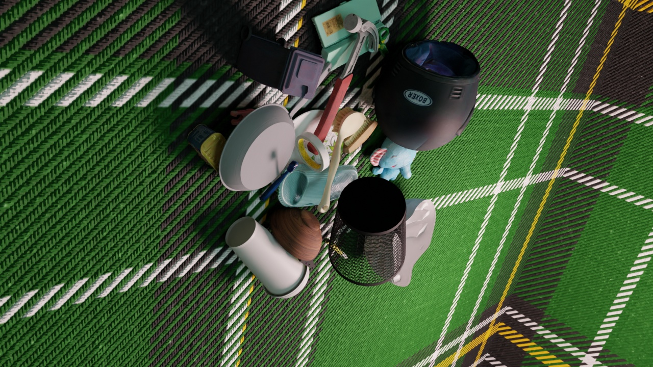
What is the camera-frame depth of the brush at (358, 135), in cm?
121.0
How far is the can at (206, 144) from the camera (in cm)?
91.9
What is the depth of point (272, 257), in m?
1.051
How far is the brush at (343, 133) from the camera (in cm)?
107.6
